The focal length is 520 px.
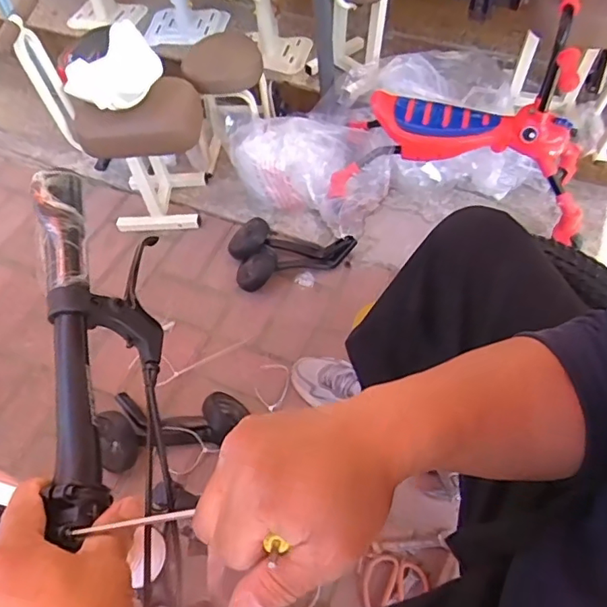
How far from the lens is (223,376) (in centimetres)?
103.5

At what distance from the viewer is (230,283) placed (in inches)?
46.68

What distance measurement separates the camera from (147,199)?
1.24 m

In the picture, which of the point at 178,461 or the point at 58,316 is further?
the point at 178,461

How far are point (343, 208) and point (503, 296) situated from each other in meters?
0.61

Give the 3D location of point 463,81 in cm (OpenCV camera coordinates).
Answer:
(39.6, -55.1, 130.0)

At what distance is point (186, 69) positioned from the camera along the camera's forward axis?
3.987 feet

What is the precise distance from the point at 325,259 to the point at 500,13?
0.74 meters

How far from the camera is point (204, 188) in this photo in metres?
1.35

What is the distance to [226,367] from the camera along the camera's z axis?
1039 millimetres

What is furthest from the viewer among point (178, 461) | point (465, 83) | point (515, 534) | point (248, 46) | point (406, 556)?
point (465, 83)

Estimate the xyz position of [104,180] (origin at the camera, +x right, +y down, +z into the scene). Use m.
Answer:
(-0.529, -0.326, 1.397)

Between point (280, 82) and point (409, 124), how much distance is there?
0.47 meters

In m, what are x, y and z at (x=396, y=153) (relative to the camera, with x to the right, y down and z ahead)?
(0.217, -0.348, 1.223)

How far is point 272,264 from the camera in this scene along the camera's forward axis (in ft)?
3.72

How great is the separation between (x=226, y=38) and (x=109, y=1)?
538 mm

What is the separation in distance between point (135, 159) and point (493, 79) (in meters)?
0.87

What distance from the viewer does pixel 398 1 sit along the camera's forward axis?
1.39 metres

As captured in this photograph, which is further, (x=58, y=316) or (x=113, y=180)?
(x=113, y=180)

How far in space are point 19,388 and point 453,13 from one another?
4.586 feet

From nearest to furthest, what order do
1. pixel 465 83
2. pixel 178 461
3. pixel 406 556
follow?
pixel 406 556, pixel 178 461, pixel 465 83

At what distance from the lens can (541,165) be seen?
1.11 m

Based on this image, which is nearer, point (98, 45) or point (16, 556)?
point (16, 556)
